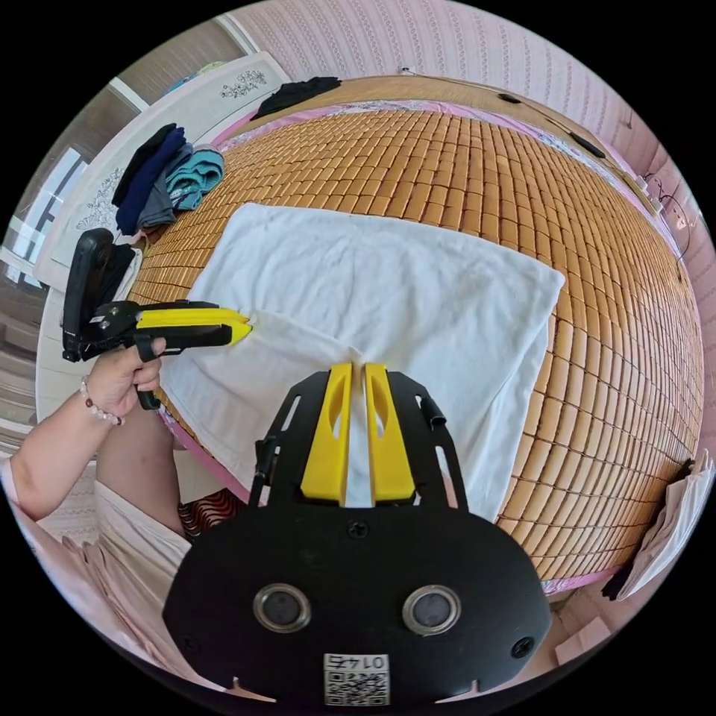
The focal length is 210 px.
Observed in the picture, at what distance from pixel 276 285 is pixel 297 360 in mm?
98

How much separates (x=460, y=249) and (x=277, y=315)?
8.04 inches

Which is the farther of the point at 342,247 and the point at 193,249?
the point at 193,249

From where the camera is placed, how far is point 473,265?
0.176 meters

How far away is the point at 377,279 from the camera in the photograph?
0.193m

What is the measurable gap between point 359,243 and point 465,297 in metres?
0.125

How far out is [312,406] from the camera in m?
0.088

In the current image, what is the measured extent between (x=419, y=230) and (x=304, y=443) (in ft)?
0.759

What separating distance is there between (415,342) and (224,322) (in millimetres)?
189

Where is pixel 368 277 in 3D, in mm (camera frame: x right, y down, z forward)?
(10, -85, 196)

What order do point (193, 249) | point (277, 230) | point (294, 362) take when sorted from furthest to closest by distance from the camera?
point (193, 249) > point (277, 230) > point (294, 362)

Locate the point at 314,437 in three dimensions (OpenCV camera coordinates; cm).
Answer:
(-1.7, 2.8, 7.5)

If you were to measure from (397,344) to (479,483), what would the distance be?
0.137 metres

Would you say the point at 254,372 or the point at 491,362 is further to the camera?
the point at 254,372

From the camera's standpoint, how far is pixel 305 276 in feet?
0.701

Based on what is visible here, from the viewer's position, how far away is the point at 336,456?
0.068 m

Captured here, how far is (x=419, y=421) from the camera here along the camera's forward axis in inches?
3.16

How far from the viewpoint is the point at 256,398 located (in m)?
0.198

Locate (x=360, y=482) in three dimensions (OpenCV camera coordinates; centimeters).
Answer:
(0.2, 10.1, 16.1)

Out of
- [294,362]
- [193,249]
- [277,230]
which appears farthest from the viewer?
[193,249]

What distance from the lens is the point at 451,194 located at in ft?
0.659

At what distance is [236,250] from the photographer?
0.814 ft

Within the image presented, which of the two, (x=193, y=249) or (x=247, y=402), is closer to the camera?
(x=247, y=402)
